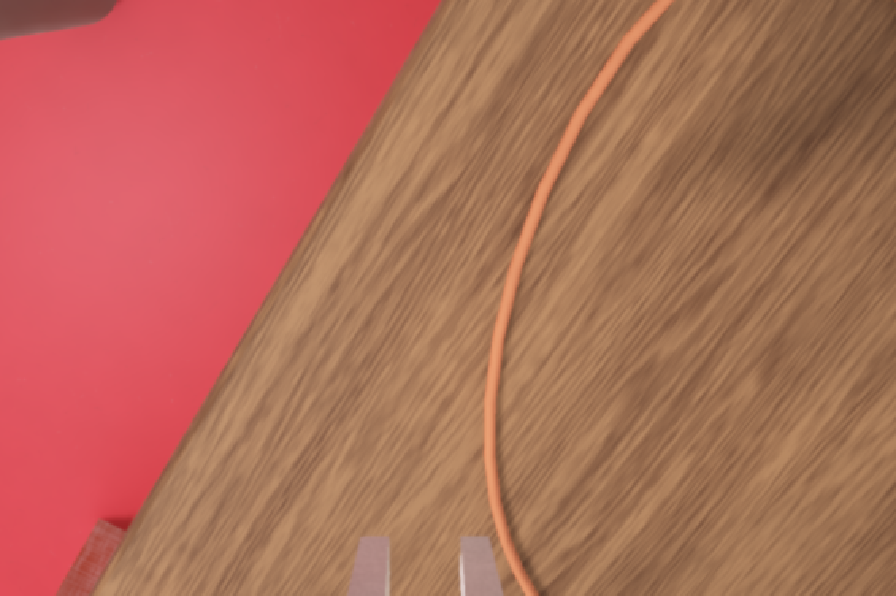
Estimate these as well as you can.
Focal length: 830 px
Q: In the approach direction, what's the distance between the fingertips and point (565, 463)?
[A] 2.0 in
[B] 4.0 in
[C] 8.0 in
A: [B]
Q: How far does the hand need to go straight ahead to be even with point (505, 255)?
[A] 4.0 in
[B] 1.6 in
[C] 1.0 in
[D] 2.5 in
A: [A]
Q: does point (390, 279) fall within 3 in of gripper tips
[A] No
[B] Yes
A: [A]
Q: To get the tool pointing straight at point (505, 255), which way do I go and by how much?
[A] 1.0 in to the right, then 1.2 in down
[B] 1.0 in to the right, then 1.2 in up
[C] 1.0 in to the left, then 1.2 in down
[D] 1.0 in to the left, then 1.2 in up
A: [B]
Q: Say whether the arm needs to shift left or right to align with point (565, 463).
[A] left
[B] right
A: [B]
